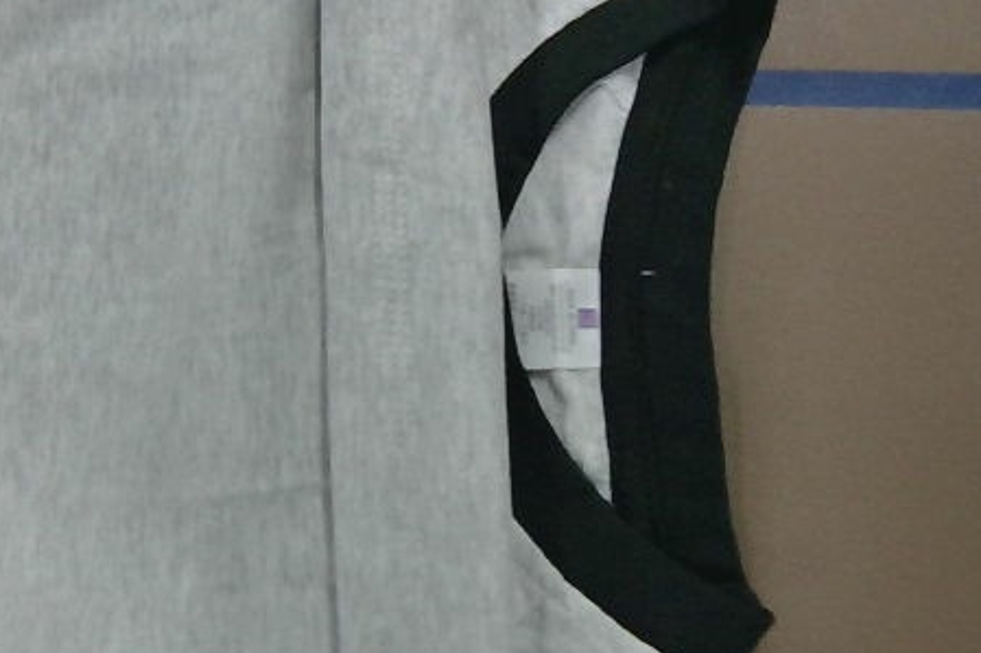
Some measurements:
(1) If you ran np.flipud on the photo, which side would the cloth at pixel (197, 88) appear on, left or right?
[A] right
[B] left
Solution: B
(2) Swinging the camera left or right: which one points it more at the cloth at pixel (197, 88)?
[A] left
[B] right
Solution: A
